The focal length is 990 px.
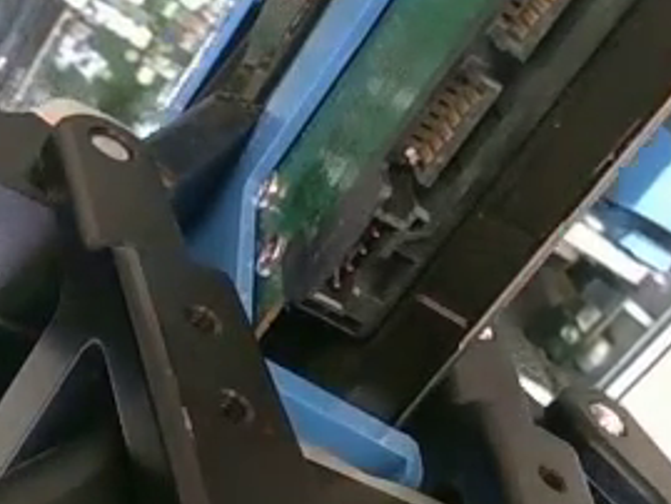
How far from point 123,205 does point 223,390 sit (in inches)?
1.09

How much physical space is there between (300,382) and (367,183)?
0.080 feet

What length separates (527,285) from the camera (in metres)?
0.425

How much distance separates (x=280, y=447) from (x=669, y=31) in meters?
0.060

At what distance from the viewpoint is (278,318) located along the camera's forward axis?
0.122 metres

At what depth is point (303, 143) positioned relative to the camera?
0.133m

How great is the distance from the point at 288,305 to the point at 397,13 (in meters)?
0.040

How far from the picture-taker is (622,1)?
105 millimetres

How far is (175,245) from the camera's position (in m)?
0.100

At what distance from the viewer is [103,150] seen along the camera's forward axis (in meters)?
0.111

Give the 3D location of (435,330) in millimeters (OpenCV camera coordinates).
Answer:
(11, 9, 118)

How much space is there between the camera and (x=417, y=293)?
0.117 m

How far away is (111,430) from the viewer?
8.5 centimetres

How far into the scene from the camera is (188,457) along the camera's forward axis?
2.95 inches

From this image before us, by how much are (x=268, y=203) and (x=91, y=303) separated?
44 mm

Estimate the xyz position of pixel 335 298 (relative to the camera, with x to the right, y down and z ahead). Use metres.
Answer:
(0.000, 0.005, 0.119)

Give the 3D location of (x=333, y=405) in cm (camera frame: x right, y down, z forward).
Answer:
(0.0, 1.7, 11.3)
